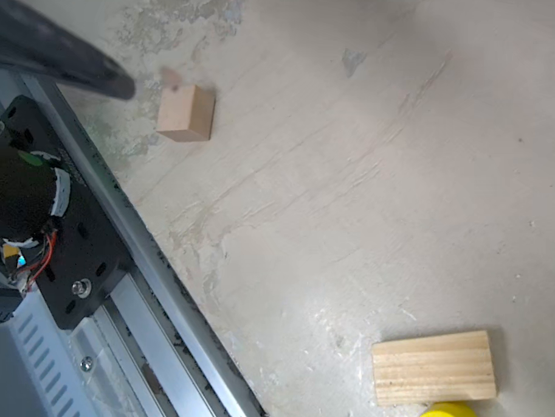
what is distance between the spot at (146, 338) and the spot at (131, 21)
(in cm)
23.8 cm
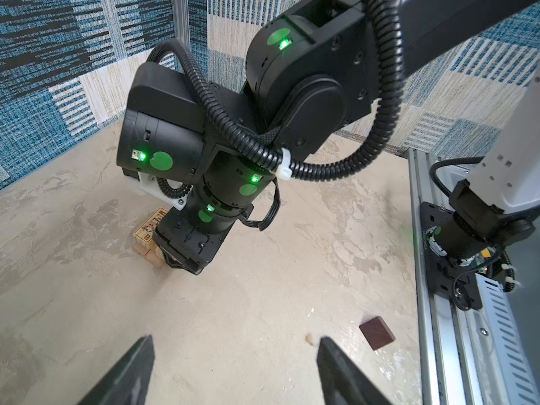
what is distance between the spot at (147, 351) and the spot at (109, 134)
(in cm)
56.9 cm
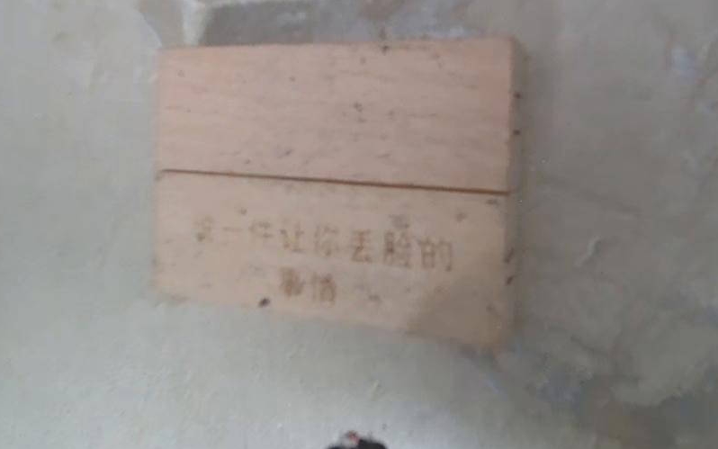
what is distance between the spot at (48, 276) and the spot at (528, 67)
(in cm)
13.4 cm
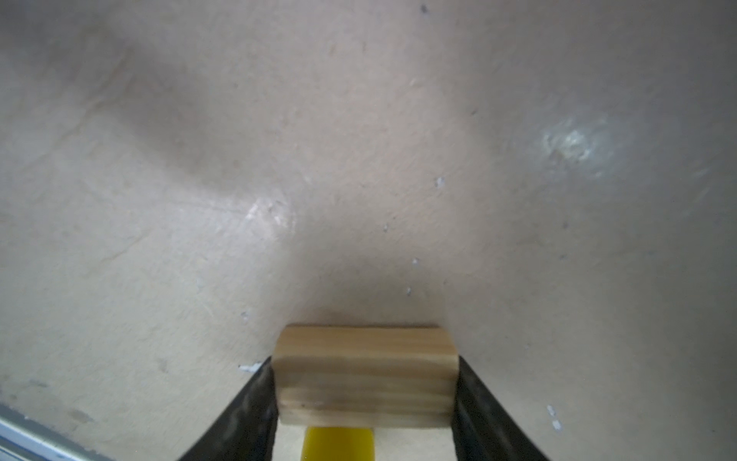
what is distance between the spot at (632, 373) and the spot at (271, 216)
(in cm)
15.1 cm
